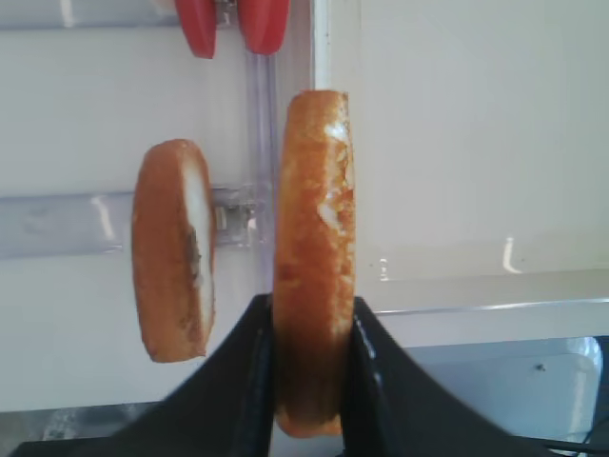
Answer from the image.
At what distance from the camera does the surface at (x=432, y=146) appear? 26.1 centimetres.
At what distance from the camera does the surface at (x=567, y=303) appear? 27.4 centimetres.
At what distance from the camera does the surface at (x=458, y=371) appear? 54.0 centimetres.
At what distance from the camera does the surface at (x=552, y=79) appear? 25.7 centimetres.
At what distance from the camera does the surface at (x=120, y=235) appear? 25.6 centimetres.
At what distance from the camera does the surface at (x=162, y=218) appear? 16.2 centimetres.
